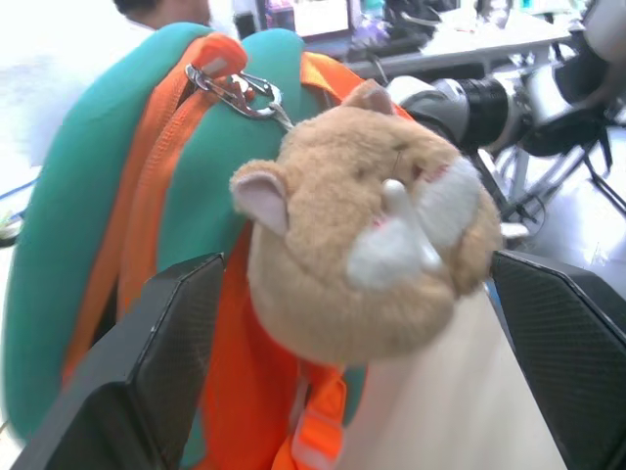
Q: How far apart are the surface at x=401, y=246 and the cat at x=367, y=251 in real space, point to point, in mm?
A: 10 mm.
Q: What's the camera depth reading for the cat at x=367, y=251, in mm?
A: 105 mm.
Q: Can you tell how far the surface at x=413, y=204 is from the camera, in mm?
A: 113 mm.
